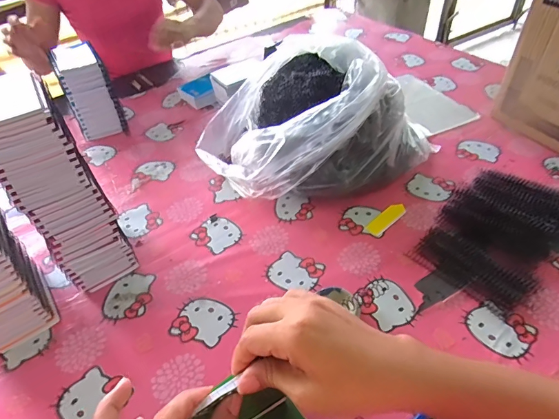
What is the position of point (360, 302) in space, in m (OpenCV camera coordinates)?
(0.116, 0.135, 0.569)

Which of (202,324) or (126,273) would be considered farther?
(126,273)

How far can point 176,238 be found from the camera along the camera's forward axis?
2.250 ft

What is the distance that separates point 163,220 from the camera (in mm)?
723

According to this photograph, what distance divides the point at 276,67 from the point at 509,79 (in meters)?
0.509

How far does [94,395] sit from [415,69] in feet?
3.667

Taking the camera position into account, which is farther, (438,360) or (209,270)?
(209,270)

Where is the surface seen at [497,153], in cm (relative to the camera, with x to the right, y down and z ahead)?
(44.3, -11.4, 80.1)

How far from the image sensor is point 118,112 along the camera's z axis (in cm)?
91.6

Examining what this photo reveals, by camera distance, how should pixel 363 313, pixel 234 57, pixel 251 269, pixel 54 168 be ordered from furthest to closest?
pixel 234 57 > pixel 251 269 > pixel 363 313 > pixel 54 168

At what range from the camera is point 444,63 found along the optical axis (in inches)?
44.83

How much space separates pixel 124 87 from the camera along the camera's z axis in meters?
1.091

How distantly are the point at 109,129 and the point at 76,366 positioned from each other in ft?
1.869

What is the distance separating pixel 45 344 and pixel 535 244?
29.20 inches

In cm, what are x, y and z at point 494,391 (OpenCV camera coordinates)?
(15.0, 12.7, 27.5)

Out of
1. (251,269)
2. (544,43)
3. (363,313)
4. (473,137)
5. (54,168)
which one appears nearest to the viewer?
(54,168)

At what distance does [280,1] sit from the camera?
209.3cm

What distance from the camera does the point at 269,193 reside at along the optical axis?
0.682 metres

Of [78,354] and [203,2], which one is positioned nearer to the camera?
[78,354]

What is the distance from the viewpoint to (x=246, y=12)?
200.4cm

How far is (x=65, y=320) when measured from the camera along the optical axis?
58.1cm

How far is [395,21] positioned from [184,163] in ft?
6.270

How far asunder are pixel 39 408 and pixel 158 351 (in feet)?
0.509
